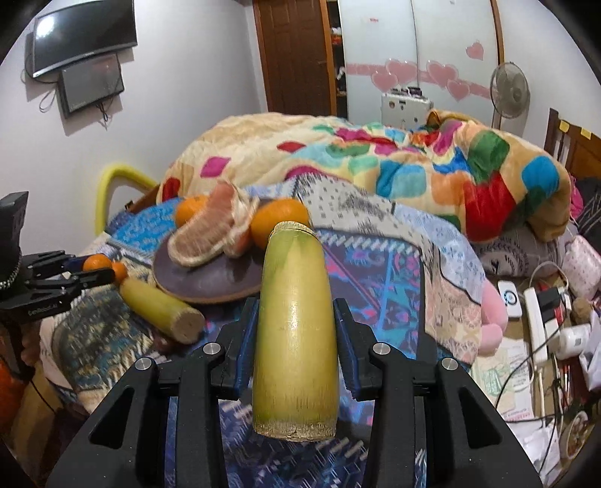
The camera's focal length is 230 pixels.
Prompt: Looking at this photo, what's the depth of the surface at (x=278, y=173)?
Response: 49.4 cm

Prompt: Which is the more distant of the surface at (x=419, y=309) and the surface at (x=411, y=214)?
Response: the surface at (x=411, y=214)

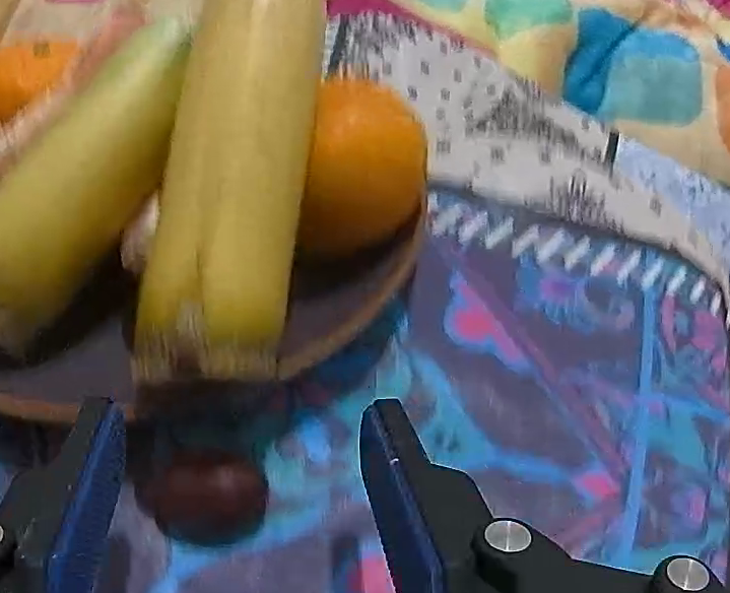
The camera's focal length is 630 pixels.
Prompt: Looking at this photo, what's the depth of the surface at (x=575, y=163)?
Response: 24.6 cm

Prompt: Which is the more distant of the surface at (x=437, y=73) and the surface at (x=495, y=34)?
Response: the surface at (x=495, y=34)

